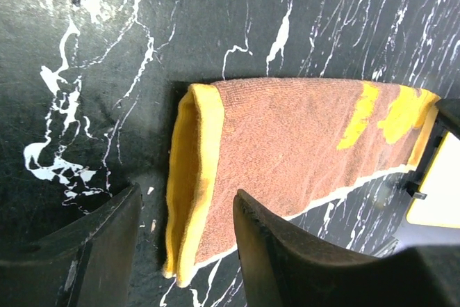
(1) Identify whether the towel at x=289, y=139 is left or right of the gripper in the image.
Solution: right
